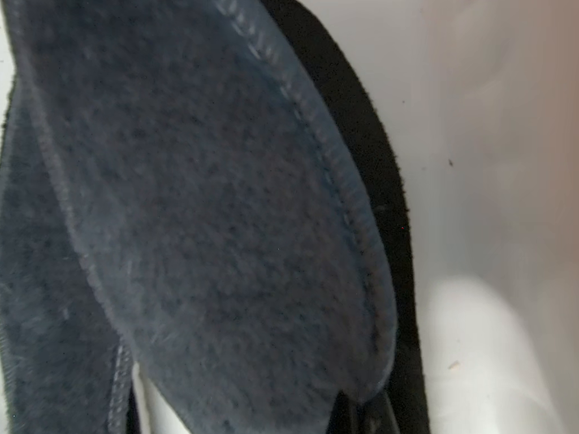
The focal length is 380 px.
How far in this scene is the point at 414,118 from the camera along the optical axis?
117 millimetres

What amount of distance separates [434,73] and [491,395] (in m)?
0.098

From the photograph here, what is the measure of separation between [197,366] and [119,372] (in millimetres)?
45

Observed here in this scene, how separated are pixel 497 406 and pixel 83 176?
0.134m

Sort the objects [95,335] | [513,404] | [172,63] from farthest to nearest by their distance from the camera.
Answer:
[95,335] → [513,404] → [172,63]

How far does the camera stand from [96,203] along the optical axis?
11.1cm

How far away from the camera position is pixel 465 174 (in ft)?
0.365

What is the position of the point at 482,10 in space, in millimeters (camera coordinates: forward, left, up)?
(103, -58, 58)

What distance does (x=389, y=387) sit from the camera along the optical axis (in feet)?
0.386

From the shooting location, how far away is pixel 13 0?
0.319ft

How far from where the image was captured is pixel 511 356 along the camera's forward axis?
4.31 inches

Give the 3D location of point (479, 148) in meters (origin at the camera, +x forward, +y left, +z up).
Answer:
(0.108, -0.059, 0.020)

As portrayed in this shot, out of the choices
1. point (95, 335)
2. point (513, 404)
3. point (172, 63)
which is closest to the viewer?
point (172, 63)

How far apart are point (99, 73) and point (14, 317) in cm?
11.3

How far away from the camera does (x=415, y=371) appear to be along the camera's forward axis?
122mm

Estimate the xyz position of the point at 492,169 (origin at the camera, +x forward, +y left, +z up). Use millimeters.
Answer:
(107, -62, 14)

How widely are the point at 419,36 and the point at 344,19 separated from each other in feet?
0.087

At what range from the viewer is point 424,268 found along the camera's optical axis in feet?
0.394

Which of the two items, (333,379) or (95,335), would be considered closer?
(333,379)

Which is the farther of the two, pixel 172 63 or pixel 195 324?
pixel 195 324

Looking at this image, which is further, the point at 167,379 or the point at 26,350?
the point at 26,350

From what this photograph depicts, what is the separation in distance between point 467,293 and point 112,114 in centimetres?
10.9

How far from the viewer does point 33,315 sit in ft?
0.533
